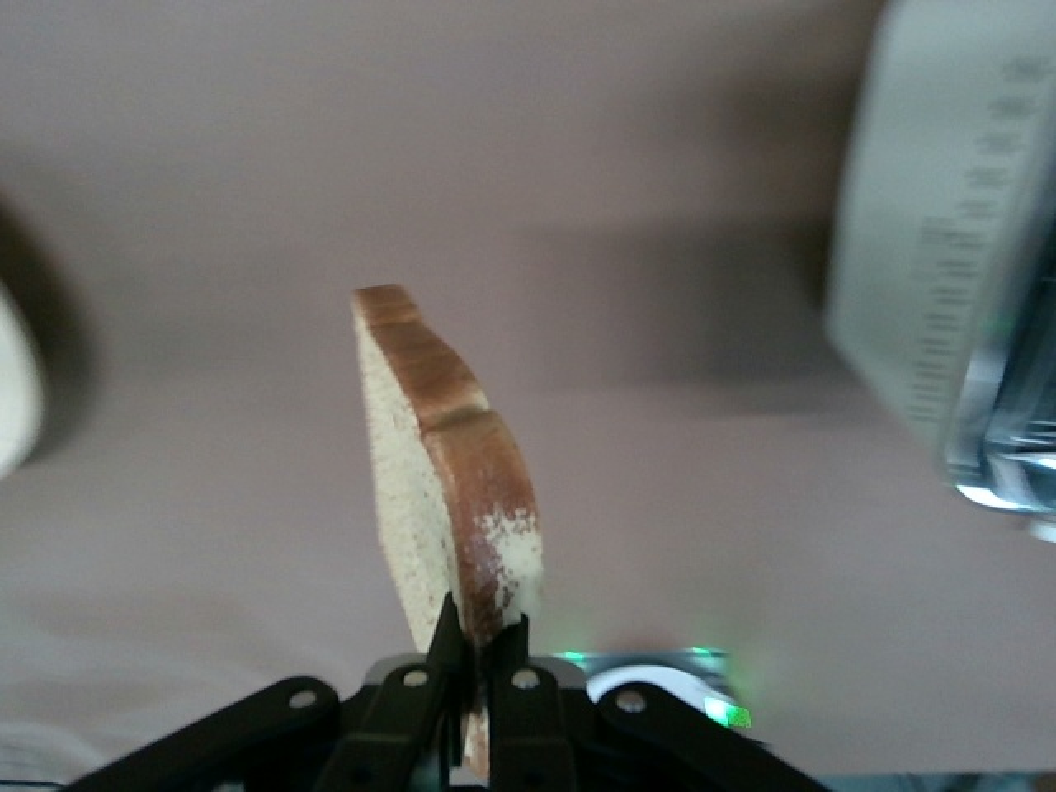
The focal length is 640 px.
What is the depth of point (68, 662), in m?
0.68
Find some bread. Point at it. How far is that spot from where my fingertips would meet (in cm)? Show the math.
Where the fingertips would meet: pixel (490, 631), depth ≈ 16.4 cm
Bread: pixel (452, 485), depth ≈ 13.1 cm
Forward = object depth − fingertip depth = 13.1 − 16.4 = -3.3 cm
Right of the fingertips ≈ -0.5 cm
Down from the fingertips ≈ -4.2 cm
Straight-line distance = √(forward² + right² + down²) = √((-3.3)² + (-0.5)² + (-4.2)²) = 5.4 cm
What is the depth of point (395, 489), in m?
0.18
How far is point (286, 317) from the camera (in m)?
0.46
